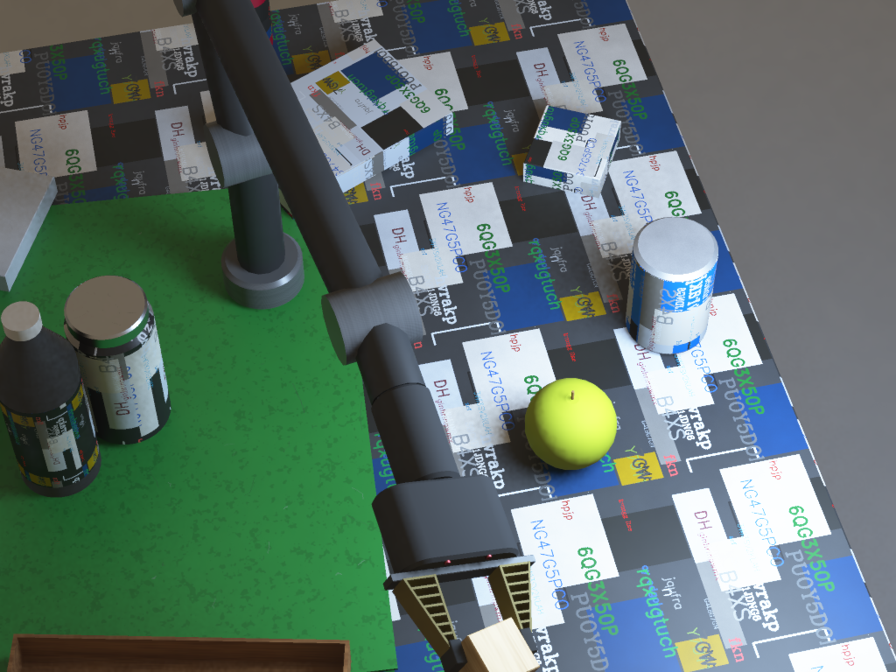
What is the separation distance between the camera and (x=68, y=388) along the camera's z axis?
162.9cm

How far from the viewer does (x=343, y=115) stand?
1966mm

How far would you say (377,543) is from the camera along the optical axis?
1694 mm

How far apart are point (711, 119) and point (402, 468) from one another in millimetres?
1754

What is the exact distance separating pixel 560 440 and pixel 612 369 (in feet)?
0.460

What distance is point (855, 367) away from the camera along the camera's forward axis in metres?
2.808

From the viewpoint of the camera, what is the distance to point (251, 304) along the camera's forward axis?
1842 millimetres

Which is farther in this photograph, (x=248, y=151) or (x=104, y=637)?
(x=248, y=151)

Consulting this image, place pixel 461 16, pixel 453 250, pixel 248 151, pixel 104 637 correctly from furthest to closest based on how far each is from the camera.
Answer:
pixel 461 16
pixel 453 250
pixel 248 151
pixel 104 637

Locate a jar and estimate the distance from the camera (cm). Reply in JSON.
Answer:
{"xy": [118, 358], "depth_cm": 165.7}

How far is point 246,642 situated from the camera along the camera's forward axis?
159.9cm

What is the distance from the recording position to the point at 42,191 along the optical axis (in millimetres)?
1912

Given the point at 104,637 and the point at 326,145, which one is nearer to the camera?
the point at 104,637

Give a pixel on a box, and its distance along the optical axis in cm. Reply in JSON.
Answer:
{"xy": [571, 151], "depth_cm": 193.7}

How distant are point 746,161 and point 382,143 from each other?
4.018 ft

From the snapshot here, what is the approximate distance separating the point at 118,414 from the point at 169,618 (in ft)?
0.603

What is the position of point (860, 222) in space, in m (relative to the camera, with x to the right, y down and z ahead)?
(0.606, -0.166, 2.974)

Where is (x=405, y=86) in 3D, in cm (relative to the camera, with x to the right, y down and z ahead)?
(-4.2, -24.6, 199.0)

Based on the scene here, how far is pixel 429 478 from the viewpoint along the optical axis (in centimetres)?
145.3
